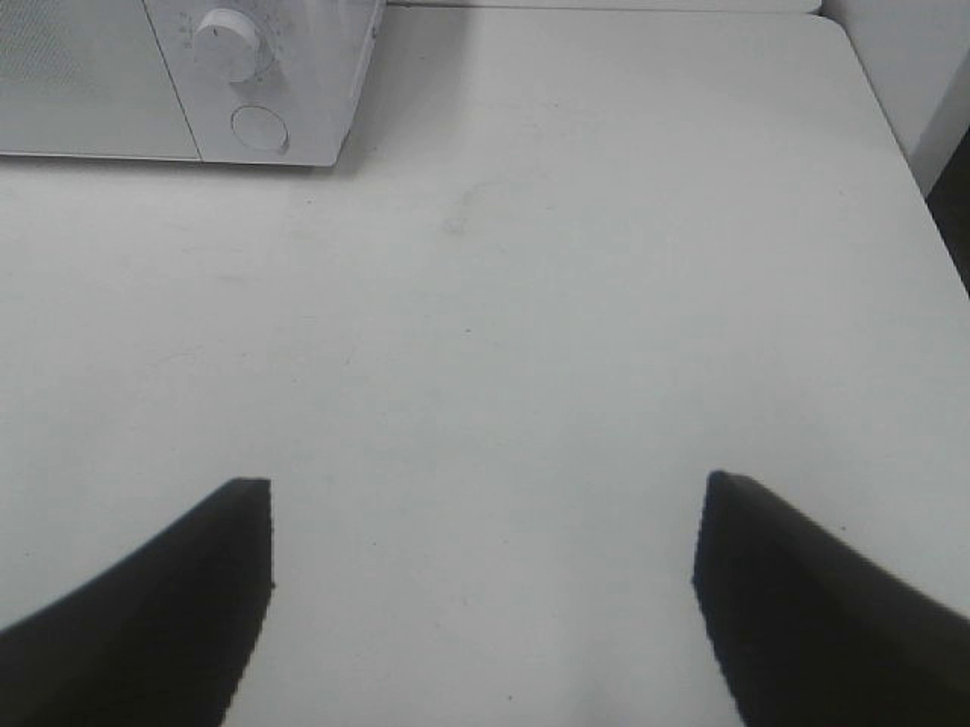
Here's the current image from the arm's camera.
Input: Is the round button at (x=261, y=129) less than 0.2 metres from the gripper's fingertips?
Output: no
